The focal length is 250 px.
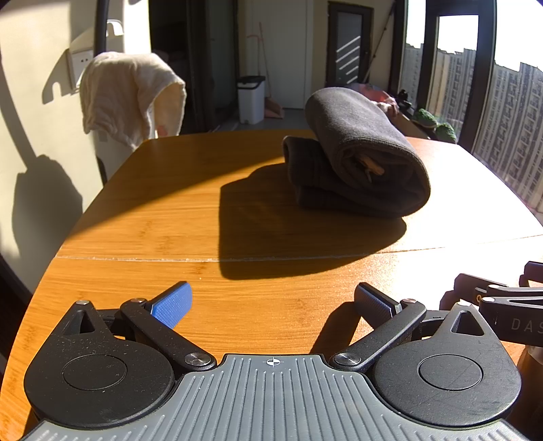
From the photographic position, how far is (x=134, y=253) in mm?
182

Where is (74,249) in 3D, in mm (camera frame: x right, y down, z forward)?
(-184, 23, 183)

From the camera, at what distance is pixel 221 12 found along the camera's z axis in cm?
151.7

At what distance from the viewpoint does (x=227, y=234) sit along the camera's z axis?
20.1 centimetres

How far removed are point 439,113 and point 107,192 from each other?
75.62 inches

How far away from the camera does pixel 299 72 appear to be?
207.5cm

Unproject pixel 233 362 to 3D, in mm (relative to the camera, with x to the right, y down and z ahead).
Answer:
(-11, 37, 62)

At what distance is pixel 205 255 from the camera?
0.601ft

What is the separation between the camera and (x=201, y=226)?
20.8 centimetres

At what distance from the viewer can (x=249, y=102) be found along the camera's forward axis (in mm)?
1827

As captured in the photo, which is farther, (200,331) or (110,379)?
(200,331)

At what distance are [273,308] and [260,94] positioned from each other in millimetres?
2027

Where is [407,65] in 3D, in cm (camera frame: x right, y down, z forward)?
(125.8, -148.8, 177.8)

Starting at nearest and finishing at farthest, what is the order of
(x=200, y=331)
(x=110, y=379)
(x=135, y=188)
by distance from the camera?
(x=110, y=379), (x=200, y=331), (x=135, y=188)

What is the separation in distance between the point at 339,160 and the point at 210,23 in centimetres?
166.1

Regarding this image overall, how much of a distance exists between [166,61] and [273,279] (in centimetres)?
214.6

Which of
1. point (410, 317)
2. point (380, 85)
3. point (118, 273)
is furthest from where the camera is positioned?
point (380, 85)

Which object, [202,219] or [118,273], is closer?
[118,273]

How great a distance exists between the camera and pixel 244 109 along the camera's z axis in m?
1.88

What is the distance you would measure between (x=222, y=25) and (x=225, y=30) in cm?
7.1

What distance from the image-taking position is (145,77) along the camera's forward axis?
12.96 inches

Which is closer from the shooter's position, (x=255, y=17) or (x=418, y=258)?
(x=418, y=258)

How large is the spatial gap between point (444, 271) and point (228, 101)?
2.23 m
